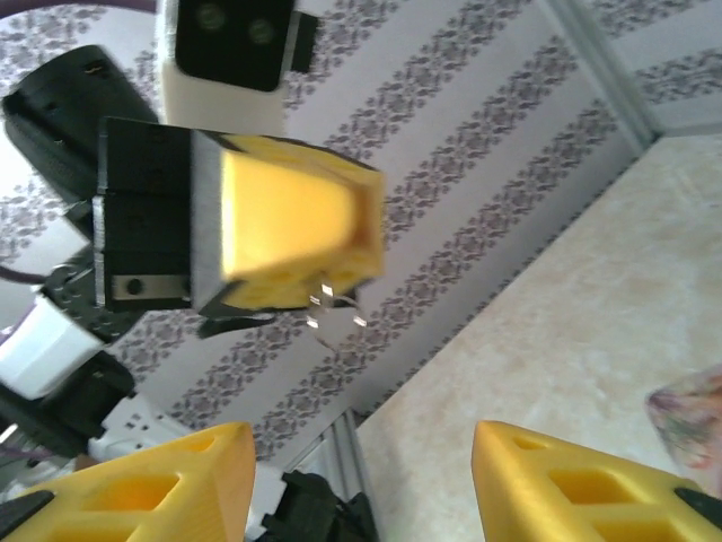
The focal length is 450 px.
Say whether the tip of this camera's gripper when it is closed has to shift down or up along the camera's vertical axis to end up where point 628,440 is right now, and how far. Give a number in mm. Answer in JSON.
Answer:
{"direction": "down", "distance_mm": 117}

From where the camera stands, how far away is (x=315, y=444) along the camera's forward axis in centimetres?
81.7

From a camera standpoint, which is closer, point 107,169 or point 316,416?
point 107,169

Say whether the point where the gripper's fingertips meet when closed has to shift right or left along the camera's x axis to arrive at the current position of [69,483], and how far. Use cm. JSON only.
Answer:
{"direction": "left", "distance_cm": 4.5}

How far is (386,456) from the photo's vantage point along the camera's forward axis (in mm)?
644

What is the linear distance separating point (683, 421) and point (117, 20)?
79.1cm

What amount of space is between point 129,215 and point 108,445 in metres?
0.366

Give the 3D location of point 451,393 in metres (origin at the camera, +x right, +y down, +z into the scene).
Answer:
(0.131, 0.171, 0.643)

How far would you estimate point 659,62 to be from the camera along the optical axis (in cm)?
67.4

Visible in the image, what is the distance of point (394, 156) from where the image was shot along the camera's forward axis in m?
0.738

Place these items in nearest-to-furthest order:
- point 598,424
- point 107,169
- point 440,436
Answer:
point 107,169 < point 598,424 < point 440,436

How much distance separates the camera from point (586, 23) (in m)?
0.713

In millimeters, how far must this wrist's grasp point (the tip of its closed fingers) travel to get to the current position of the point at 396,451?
589

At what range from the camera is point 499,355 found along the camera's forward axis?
62.9cm

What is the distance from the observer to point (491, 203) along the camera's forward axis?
0.784 metres

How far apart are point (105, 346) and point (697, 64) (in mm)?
814

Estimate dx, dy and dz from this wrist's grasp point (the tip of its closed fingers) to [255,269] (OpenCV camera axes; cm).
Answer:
(-2.7, -3.7, 1.8)

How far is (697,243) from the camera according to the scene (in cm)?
51.5

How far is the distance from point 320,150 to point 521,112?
0.705 metres

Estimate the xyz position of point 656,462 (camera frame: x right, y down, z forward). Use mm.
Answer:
(253, 160, 377)

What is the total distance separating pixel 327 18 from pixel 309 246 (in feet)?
2.245

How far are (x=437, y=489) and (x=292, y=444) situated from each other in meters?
0.371

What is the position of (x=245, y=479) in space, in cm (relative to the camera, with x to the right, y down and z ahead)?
(-2.3, 4.0, 8.7)

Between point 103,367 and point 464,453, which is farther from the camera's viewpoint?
point 464,453

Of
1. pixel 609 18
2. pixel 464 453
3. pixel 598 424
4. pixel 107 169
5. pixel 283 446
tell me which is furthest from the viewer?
pixel 283 446

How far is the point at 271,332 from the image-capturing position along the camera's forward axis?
76.9 centimetres
